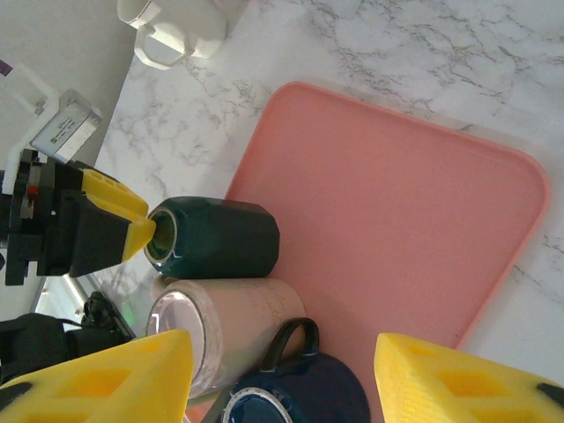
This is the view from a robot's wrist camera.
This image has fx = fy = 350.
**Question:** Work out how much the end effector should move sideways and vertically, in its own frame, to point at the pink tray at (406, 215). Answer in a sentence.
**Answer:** Move the gripper 9.8 centimeters to the right and 4.5 centimeters down.

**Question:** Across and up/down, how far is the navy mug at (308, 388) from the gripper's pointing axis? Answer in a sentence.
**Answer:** It's 1.8 centimeters to the right and 14.4 centimeters down in the gripper's frame.

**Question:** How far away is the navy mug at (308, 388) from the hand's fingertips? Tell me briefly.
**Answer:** Close to 17.8 centimeters.

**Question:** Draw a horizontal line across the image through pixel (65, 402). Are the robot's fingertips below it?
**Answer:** No.

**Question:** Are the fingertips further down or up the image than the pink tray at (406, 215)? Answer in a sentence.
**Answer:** In the image, the fingertips appear further down.

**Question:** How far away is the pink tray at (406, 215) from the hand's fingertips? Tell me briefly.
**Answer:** Close to 21.3 centimeters.

